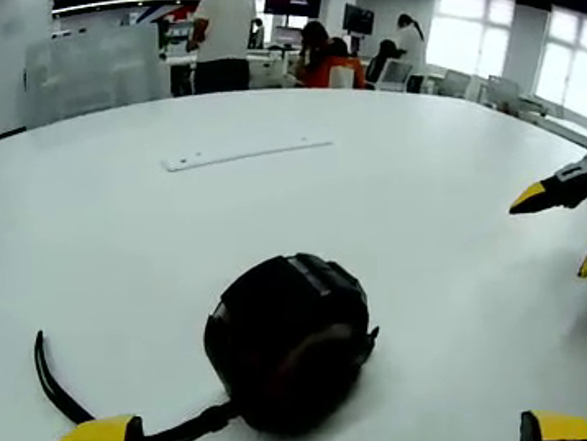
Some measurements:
Pixel x=174, y=397 vs pixel x=266, y=145: is the first one farther from the camera? Answer in JSON.
Answer: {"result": false}
What's the z-distance of pixel x=391, y=269 from the camera (m)? Answer in JSON.
Answer: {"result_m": 0.303}
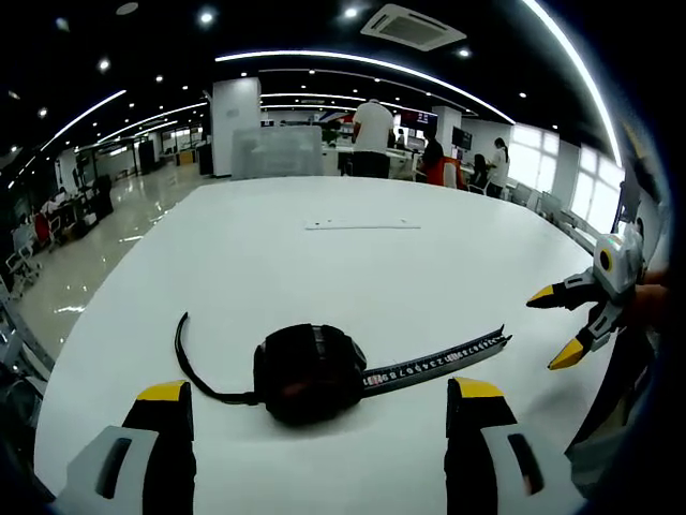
Pixel x=399, y=307 vs pixel x=178, y=364: is the first one farther from the camera? Answer in JSON.
Answer: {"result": true}
What's the z-distance of pixel x=224, y=152 from the camera (m)? Answer in JSON.
Answer: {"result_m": 4.659}
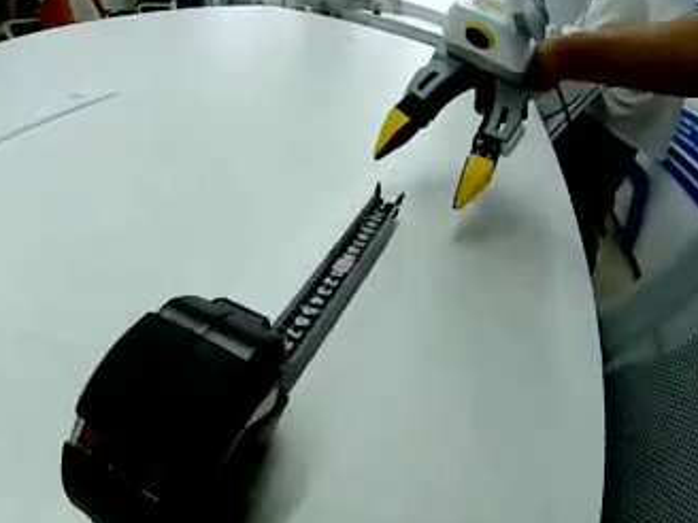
Pixel x=279, y=88 vs pixel x=296, y=298: is the first one farther from the camera? Answer in JSON.
Answer: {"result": true}
What's the z-distance of pixel x=556, y=196 from the camera (m)? Answer in JSON.
Answer: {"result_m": 0.570}
